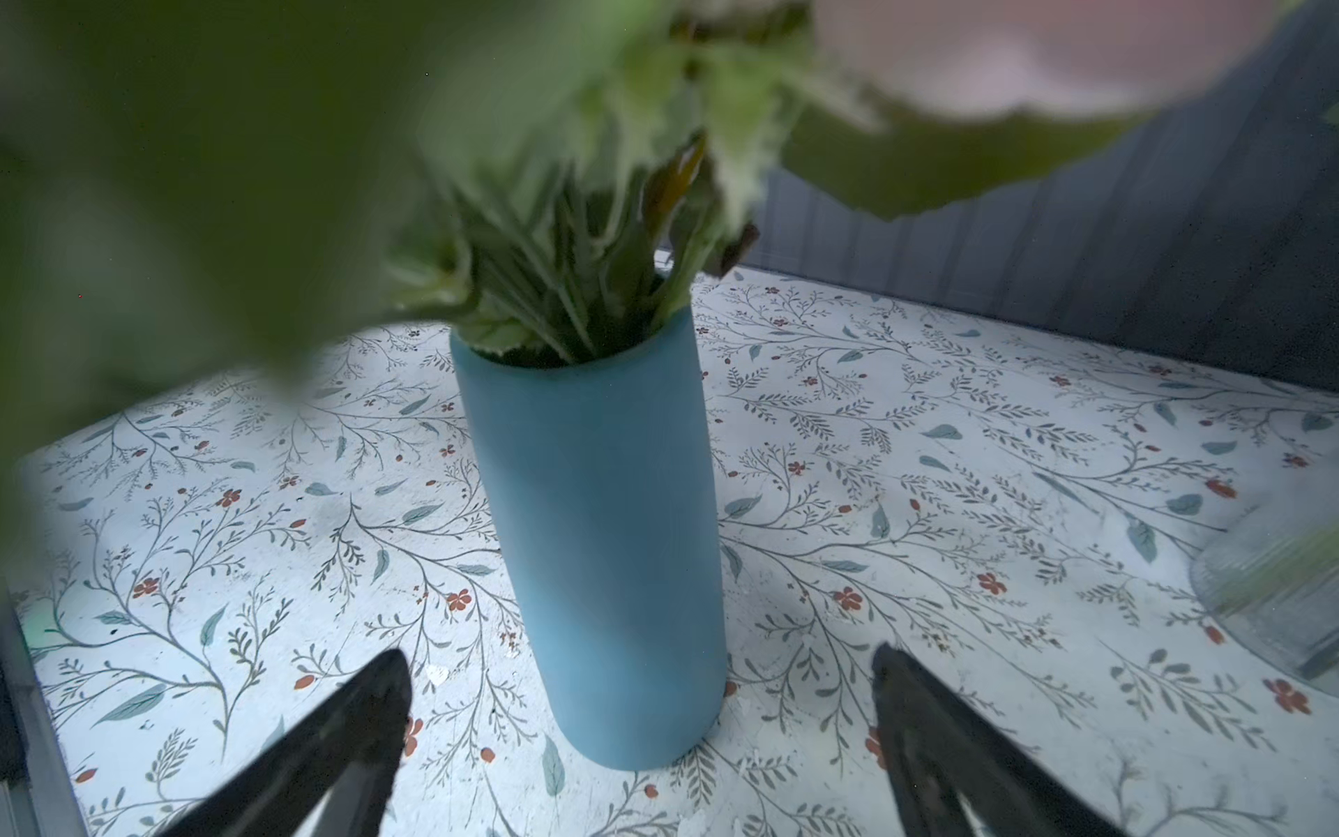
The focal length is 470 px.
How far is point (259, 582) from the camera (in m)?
0.331
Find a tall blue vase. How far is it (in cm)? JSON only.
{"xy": [609, 552], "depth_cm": 15.4}
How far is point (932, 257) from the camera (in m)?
0.552
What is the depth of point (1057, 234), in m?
0.475
